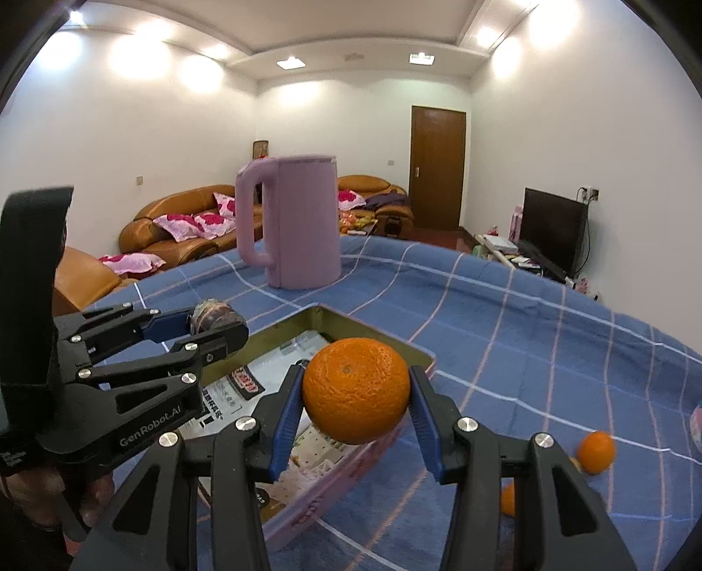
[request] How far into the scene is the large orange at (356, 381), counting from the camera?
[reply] It's about 0.098 m away.
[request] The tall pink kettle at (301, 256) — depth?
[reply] About 0.417 m from the camera.
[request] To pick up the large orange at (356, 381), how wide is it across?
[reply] About 0.042 m.
